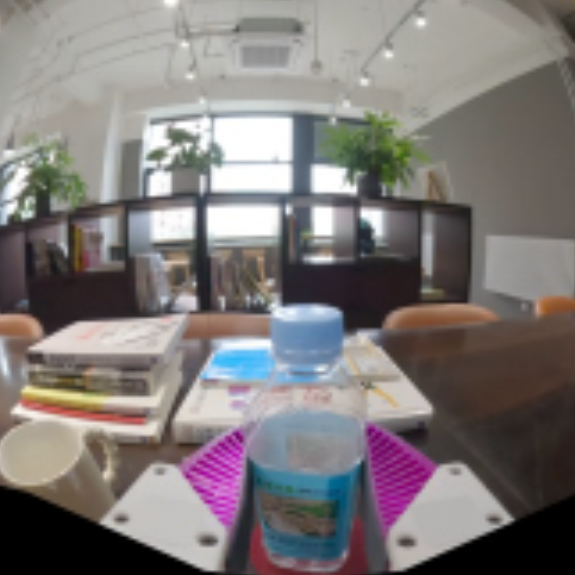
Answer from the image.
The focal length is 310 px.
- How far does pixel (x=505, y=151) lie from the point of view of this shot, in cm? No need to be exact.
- 294 cm from the camera.
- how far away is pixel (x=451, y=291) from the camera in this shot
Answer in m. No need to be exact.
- It's roughly 1.77 m from the lens.
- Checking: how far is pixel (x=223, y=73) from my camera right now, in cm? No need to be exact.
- It's about 469 cm away.
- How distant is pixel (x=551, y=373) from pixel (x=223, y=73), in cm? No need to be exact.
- About 620 cm.
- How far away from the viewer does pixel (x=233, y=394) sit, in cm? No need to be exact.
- Its depth is about 35 cm.
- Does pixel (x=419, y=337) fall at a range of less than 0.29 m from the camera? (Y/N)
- N
